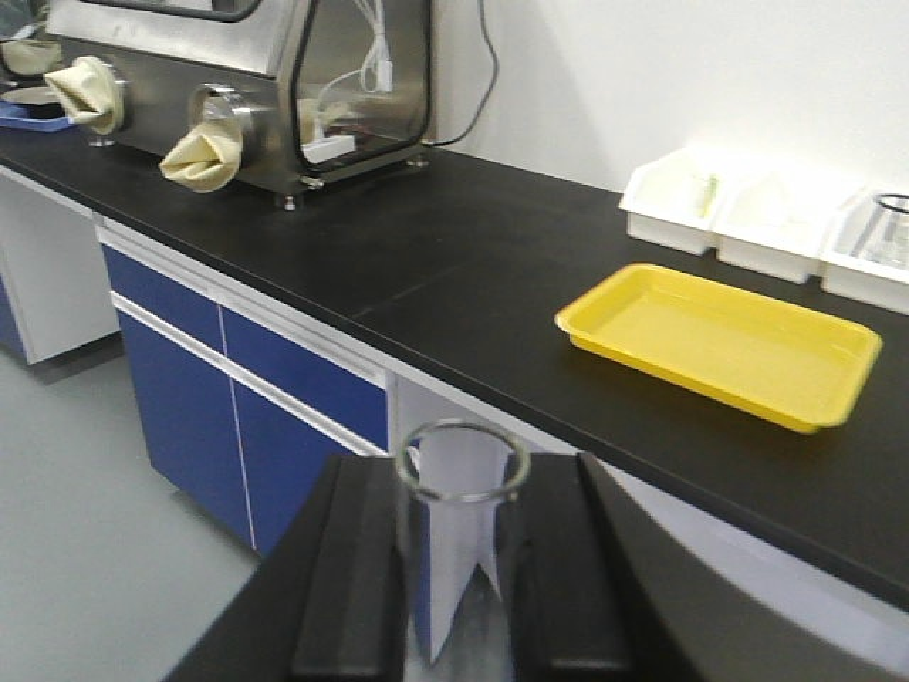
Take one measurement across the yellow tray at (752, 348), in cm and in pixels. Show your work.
Actual size ≈ 33.9 cm
Opposite edges: (594, 287), (860, 390)
Apparent size = √((860 - 594)² + (390 - 287)²) = 285 px
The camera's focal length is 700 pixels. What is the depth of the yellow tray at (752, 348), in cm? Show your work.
Depth = focal length · actual size / apparent size = 700 · 33.9 / 285 = 83.3 cm
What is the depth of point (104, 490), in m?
1.752
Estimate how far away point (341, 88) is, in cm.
133.7
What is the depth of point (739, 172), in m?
1.257
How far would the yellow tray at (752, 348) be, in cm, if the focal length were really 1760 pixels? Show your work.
Depth = focal length · actual size / apparent size = 1760 · 33.9 / 285 = 209.3 cm
